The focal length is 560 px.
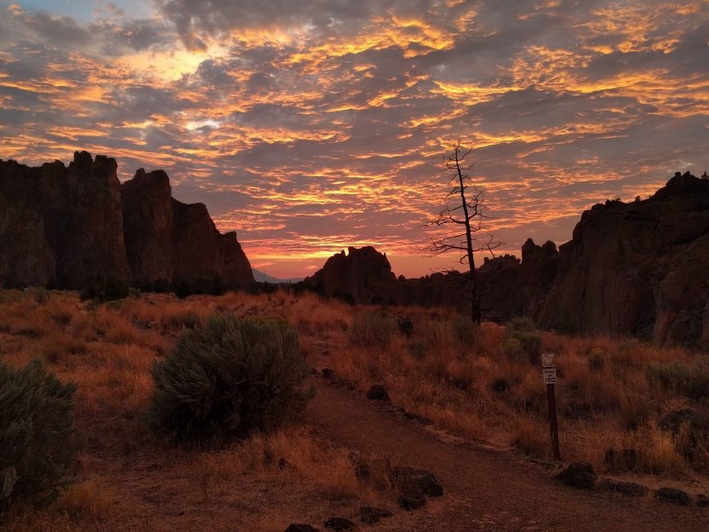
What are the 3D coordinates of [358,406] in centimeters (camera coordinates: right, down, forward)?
(8, 268, 1065)

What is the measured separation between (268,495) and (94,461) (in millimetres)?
2644

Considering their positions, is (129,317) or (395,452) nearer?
(395,452)

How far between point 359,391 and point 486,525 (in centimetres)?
693

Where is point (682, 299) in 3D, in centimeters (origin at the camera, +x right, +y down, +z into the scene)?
(1843, 191, 3215)

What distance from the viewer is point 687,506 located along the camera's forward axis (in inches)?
225

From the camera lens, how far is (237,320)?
9.80 meters

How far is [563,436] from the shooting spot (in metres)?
8.62

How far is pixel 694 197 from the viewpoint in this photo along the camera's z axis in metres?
49.4

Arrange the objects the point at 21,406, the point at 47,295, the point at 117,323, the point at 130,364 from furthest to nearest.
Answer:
the point at 47,295
the point at 117,323
the point at 130,364
the point at 21,406

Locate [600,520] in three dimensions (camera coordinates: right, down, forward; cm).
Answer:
(229, 238, 522)

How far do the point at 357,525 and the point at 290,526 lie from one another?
25.3 inches

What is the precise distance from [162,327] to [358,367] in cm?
771

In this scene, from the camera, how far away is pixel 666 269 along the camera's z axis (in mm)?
46264

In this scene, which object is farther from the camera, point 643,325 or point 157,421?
point 643,325

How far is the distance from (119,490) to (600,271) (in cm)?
5611

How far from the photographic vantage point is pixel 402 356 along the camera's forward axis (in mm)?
13889

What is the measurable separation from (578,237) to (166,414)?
206 feet

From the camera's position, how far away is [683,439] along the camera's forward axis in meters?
7.18

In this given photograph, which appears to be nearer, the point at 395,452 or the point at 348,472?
the point at 348,472

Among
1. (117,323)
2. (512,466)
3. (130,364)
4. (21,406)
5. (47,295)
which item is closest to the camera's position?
(21,406)

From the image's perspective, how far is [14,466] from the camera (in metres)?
4.38

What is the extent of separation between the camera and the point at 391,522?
4.88 metres
